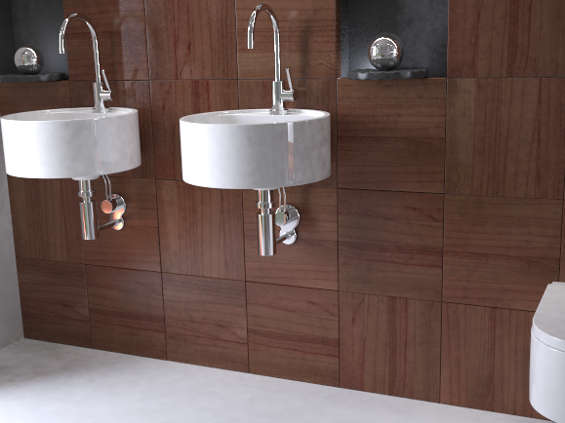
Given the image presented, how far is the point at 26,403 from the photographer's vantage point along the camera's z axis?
2627mm

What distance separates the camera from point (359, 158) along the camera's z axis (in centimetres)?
252

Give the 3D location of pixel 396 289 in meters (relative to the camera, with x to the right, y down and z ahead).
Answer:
(0.34, 0.23, 2.55)

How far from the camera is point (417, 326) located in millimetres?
2548

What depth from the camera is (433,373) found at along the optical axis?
2.56m

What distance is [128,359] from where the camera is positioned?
2.98 meters

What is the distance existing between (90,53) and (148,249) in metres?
0.67

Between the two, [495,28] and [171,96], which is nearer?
[495,28]

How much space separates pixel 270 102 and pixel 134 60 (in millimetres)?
493

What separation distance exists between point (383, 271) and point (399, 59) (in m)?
0.61

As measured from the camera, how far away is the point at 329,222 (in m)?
2.60

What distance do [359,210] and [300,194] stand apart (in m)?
0.19

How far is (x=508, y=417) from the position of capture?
2.47m

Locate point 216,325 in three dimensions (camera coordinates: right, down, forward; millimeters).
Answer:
(-219, 376, 2838)

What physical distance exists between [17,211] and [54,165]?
0.70 m

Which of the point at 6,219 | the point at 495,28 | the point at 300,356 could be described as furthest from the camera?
the point at 6,219

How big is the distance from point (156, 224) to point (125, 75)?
0.49 m

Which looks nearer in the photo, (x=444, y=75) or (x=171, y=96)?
(x=444, y=75)

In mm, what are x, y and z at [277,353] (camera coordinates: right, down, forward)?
(-16, 456, 2764)

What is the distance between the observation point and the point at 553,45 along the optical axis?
88.4 inches

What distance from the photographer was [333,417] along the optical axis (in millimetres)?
2491

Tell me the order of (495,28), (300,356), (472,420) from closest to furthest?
(495,28), (472,420), (300,356)

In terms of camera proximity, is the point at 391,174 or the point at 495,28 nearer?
the point at 495,28
